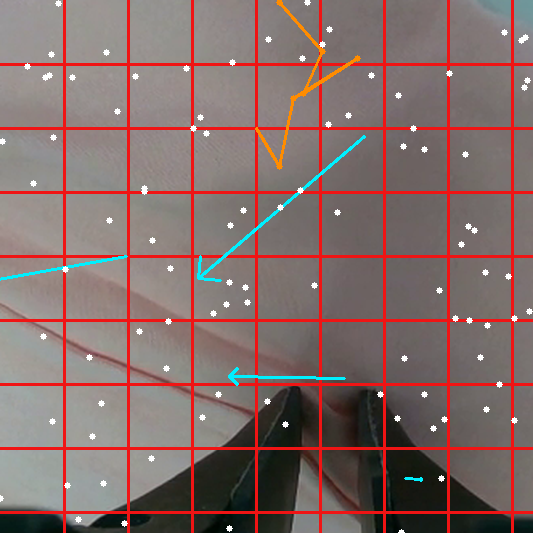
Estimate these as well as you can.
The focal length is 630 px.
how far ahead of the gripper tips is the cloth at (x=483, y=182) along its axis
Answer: 0.012 m.
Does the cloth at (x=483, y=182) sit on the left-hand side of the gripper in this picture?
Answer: No.
